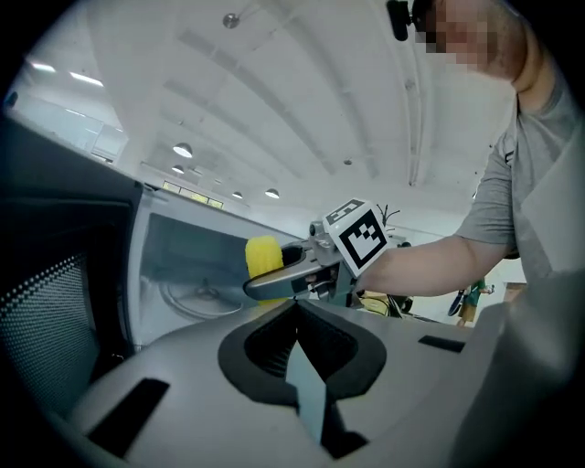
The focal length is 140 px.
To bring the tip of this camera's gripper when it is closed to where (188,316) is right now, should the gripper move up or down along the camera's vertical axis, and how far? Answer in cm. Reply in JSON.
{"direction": "down", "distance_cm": 10.3}

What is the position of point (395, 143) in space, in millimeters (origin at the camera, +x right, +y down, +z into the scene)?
(2206, -1949, 2308)

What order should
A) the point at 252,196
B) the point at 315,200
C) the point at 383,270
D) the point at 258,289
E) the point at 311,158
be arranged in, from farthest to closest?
the point at 252,196
the point at 315,200
the point at 311,158
the point at 383,270
the point at 258,289

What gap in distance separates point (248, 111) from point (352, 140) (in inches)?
104.11

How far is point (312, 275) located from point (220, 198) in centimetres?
713.7

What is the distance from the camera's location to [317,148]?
3.582 m

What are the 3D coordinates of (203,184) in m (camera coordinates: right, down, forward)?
(-4.021, -2.159, 5.281)

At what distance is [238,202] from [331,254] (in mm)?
7079

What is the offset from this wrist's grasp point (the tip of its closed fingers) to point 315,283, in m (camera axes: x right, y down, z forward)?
(0.019, 0.011, 0.056)

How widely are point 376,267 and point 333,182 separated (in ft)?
16.286

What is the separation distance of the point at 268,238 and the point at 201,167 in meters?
6.621

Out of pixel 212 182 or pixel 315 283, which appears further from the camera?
pixel 212 182

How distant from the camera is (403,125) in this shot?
70.14 inches

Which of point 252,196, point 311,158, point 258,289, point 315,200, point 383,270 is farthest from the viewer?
point 252,196

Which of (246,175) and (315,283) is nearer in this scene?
(315,283)

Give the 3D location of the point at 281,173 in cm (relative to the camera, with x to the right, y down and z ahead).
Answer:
(-48.8, -236.0, 518.3)

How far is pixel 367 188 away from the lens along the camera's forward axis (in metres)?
3.969

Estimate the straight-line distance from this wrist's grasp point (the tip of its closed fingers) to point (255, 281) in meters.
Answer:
0.075

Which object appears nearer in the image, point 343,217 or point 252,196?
point 343,217

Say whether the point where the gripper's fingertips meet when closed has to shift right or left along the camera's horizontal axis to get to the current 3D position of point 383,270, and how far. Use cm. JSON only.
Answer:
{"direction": "right", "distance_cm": 13.8}

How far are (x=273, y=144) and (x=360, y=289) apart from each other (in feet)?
15.182

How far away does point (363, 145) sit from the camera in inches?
107.68

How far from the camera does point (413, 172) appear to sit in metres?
2.602

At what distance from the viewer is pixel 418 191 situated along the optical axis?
310.2cm

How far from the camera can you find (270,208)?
6.070m

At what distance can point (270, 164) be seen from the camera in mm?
4737

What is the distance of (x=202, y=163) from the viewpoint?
4.681 meters
